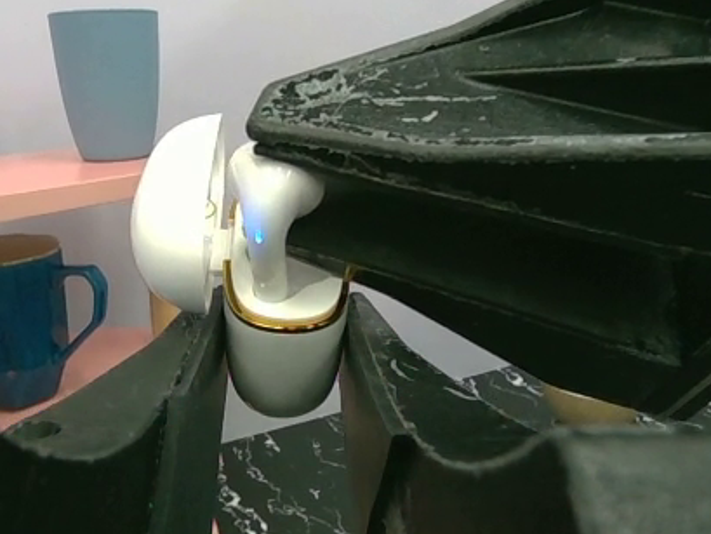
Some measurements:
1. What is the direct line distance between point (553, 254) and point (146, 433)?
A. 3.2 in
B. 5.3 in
A.
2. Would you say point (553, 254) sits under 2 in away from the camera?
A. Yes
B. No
B.
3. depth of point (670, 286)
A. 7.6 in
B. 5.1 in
B.
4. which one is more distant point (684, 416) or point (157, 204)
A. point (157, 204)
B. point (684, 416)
B.
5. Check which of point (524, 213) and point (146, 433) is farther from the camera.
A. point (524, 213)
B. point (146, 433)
A.
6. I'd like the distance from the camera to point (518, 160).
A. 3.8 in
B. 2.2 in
A.
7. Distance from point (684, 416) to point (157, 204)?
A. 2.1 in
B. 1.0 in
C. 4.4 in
C.
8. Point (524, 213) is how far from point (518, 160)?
0.4 in
